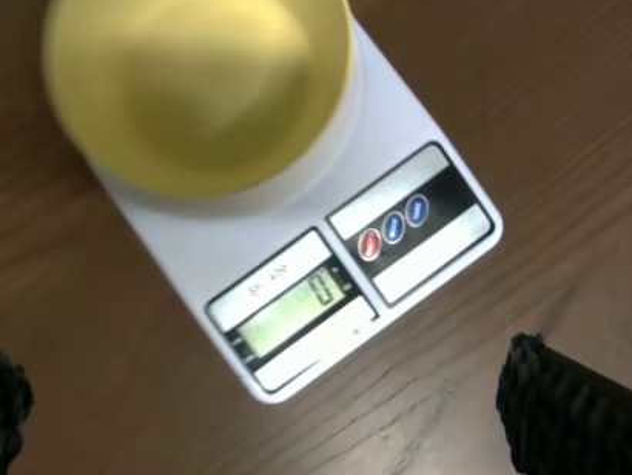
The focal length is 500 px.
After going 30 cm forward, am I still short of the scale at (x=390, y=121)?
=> no
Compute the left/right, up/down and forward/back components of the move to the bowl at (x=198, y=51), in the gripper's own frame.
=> Move the gripper 3.0 cm to the left, 3.1 cm up and 16.8 cm forward.
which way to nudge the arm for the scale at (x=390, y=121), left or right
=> Pretty sure it's right.
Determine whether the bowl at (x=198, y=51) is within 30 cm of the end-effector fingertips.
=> yes
